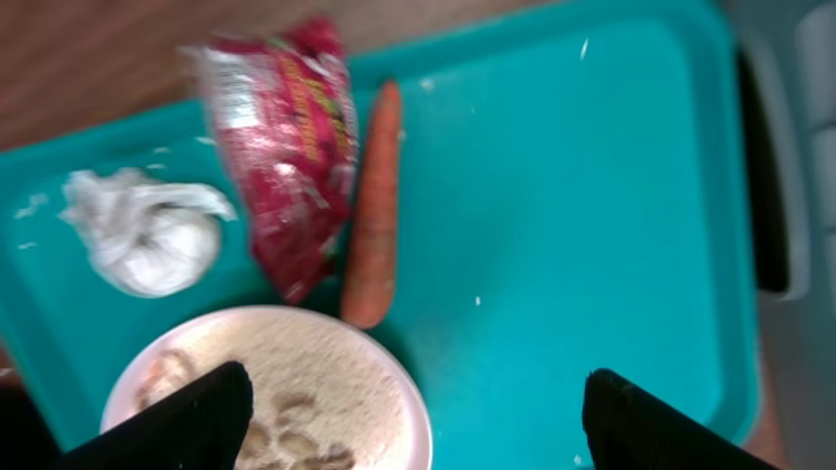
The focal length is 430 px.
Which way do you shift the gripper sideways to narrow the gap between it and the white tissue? left
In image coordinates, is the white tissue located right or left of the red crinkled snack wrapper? left
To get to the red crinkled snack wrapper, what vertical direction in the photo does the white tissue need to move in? up
